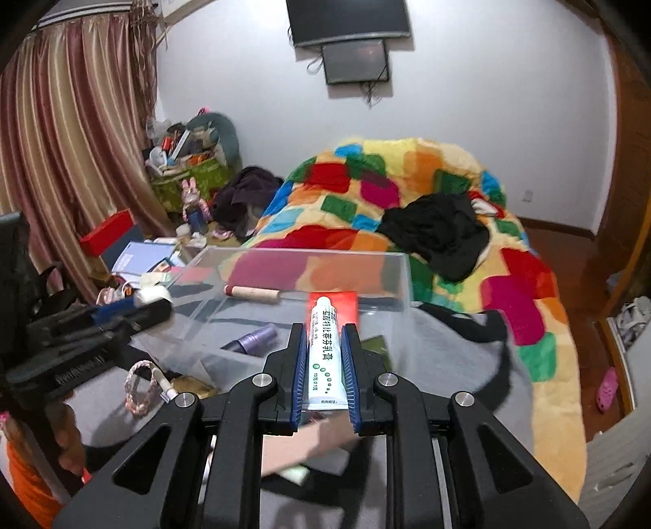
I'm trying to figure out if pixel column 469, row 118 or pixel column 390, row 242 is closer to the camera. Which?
Pretty sure it's pixel column 390, row 242.

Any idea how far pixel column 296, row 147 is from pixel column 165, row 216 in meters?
Roughly 1.141 meters in a straight line.

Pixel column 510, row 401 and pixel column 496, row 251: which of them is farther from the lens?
I'd go with pixel column 496, row 251.

